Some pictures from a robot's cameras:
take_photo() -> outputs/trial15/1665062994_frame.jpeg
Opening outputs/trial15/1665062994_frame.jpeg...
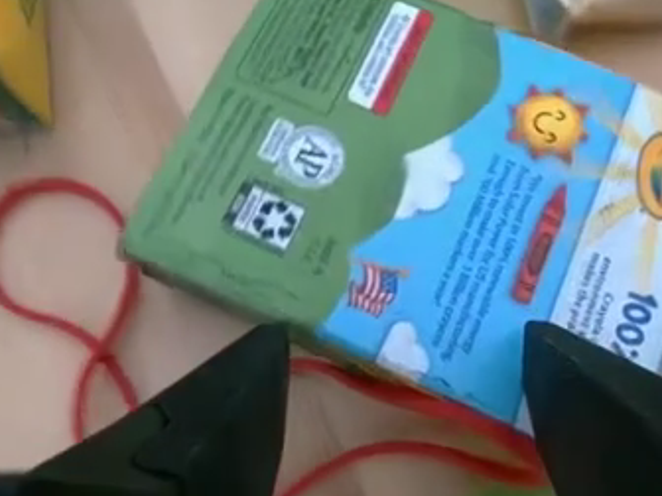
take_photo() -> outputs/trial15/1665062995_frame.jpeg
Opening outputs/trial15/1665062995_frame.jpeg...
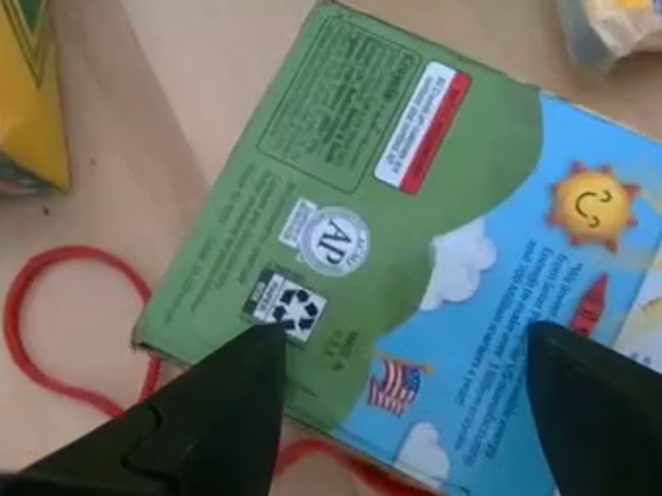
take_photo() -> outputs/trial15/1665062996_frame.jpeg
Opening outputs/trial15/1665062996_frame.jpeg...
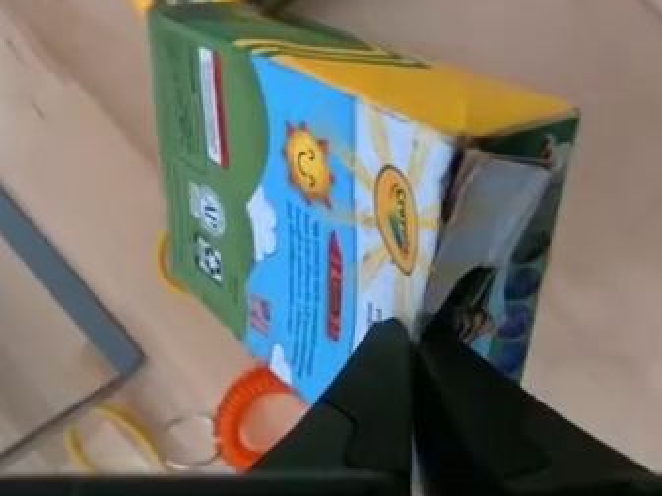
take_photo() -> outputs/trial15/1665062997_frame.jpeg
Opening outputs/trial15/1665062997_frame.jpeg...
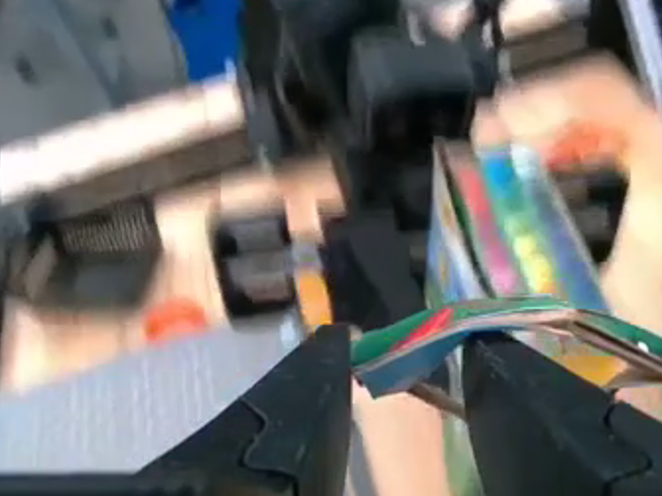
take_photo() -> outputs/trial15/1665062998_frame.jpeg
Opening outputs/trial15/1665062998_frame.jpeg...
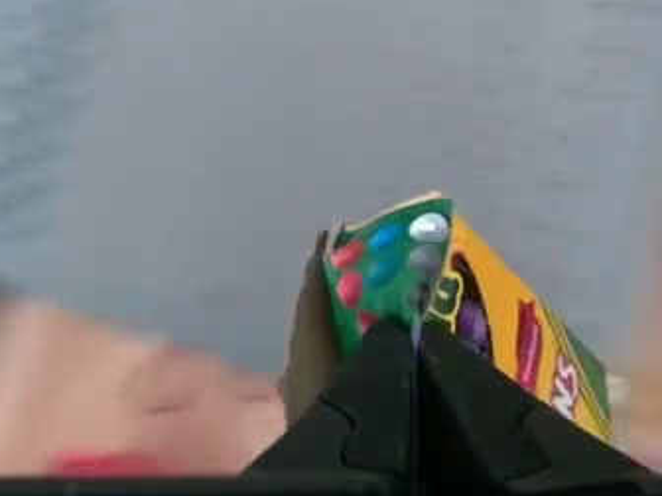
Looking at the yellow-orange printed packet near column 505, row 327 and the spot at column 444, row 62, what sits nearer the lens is the yellow-orange printed packet near column 505, row 327.
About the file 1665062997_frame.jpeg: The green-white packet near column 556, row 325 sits 11.0 cm from the camera.
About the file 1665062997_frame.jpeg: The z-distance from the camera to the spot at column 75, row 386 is 60.3 cm.
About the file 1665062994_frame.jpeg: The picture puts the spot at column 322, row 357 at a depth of 12.3 cm.
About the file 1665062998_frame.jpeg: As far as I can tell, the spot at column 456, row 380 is 8.1 cm from the camera.
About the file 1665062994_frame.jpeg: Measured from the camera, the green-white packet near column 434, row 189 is 11.6 cm away.
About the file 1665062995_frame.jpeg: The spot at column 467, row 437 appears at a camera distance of 10.4 cm.
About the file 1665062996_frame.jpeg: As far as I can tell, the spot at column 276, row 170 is 12.0 cm from the camera.
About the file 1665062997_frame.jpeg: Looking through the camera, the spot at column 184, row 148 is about 76.2 cm away.
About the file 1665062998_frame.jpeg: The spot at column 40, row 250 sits 40.6 cm from the camera.
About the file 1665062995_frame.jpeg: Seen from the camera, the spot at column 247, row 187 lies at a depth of 11.5 cm.
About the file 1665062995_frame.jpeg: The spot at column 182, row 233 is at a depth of 14.4 cm.
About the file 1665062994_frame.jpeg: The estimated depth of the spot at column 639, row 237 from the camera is 11.3 cm.
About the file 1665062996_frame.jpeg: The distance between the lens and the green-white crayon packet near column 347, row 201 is 10.5 cm.
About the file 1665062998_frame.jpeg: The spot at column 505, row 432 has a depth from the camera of 6.7 cm.
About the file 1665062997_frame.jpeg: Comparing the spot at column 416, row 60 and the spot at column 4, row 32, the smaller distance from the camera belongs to the spot at column 416, row 60.
